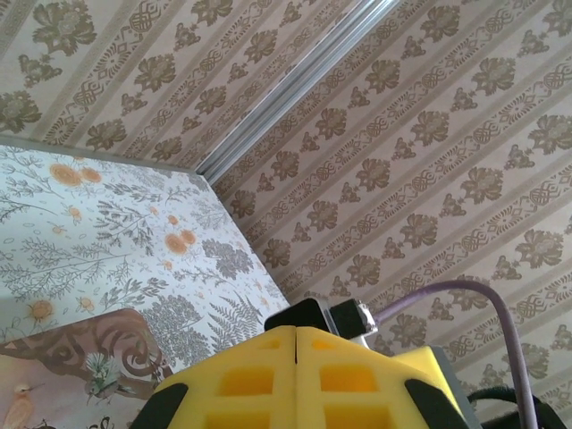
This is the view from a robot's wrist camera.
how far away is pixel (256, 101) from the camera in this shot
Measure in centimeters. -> Pixel (256, 101) sits about 75 centimeters away.
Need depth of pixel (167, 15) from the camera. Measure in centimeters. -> It's about 46 centimeters away.
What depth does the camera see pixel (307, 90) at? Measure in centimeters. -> Maybe 75 centimeters.
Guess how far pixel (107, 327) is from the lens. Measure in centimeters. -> 28 centimeters from the camera.
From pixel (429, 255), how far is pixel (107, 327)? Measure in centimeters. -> It comes to 56 centimeters.
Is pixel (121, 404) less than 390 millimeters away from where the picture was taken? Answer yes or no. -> yes
